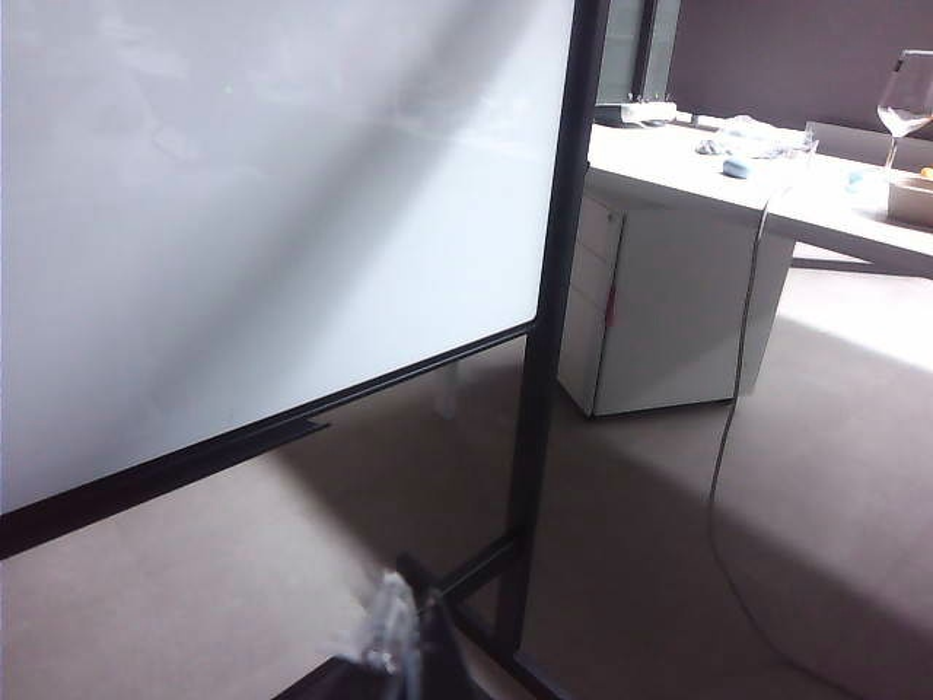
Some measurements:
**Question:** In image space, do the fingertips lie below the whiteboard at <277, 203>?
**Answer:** yes

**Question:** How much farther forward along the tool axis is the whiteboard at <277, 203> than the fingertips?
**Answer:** 16.0 inches

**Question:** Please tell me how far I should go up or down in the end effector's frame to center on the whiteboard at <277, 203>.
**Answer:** down 2.3 inches

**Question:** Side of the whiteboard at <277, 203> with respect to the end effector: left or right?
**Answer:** left

